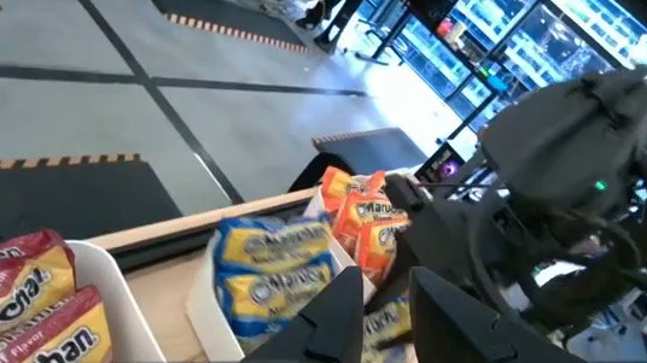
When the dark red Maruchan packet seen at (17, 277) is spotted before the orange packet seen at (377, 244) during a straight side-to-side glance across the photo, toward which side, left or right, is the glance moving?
Right
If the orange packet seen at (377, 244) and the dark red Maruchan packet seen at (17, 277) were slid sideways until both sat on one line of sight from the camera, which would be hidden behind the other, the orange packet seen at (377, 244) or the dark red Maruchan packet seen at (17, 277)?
The orange packet
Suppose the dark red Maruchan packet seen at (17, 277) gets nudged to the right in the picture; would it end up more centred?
Yes
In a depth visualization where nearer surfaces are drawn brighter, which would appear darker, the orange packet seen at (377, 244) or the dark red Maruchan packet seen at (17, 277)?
The orange packet
